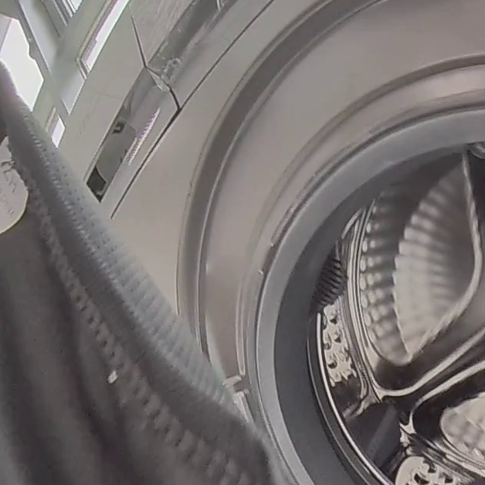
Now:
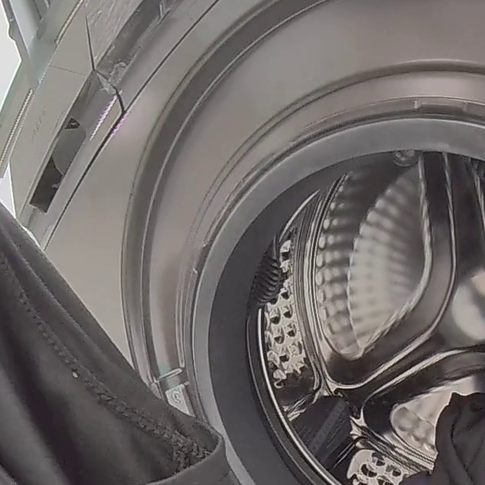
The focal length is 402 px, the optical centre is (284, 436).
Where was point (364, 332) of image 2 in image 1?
[411, 336]
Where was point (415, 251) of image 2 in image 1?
[458, 251]
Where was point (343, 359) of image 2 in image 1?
[390, 365]
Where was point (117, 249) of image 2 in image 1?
[170, 255]
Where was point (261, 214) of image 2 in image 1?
[335, 210]
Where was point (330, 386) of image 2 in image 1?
[377, 393]
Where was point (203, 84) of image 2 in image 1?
[266, 79]
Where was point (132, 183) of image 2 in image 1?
[187, 184]
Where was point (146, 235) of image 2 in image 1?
[203, 238]
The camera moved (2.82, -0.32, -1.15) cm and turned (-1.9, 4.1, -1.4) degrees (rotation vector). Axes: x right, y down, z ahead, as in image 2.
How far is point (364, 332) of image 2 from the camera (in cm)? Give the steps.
Match in image 1: (411, 336)
Lens distortion: too large to triangulate
Depth by eye: about 52.1 cm
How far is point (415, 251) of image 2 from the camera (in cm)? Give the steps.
Match in image 1: (458, 251)
Lens distortion: too large to triangulate
Depth by eye: about 42.7 cm
